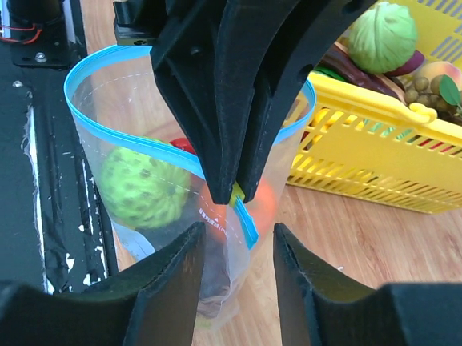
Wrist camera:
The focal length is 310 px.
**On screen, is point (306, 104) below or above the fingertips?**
Above.

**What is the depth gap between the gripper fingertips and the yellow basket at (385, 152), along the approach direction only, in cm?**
18.6 centimetres.

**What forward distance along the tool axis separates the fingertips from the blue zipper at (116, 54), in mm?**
114 millimetres.

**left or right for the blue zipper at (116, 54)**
Left.

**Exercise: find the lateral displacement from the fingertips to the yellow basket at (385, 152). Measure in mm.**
Right by 162 millimetres.

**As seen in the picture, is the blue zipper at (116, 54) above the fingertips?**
Yes.

